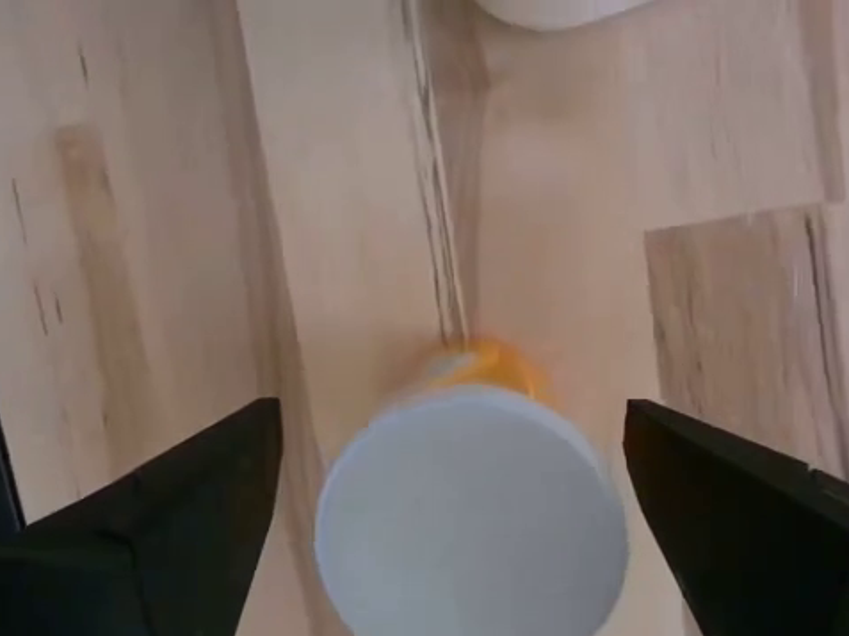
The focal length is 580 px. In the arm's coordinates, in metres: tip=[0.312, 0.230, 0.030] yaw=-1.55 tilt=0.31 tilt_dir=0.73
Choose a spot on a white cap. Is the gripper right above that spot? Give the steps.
White cap: at (470, 517)
Spot straight below the gripper: (461, 420)
Offset right in the image ≈ 0.005 m
Offset up in the image ≈ -0.002 m
Image right, in the arm's axes = (cos(yaw), sin(yaw)) = (cos(-1.55), sin(-1.55)) = (0.021, -1.000)
Image up, in the arm's axes = (-sin(yaw), cos(yaw)) = (1.000, 0.021)
Move = offset right × image right + offset up × image up = 0.005 × (0.021, -1.000) + (-0.002) × (1.000, 0.021) = (-0.002, -0.005) m
Goal = tip + move = (0.312, 0.230) + (-0.002, -0.005) = (0.310, 0.225) m
Distance to move = √((-0.002)² + (-0.005)²) = 0.005 m
Lined up (within 0.02 m)? 0.005 < 0.02, so yes
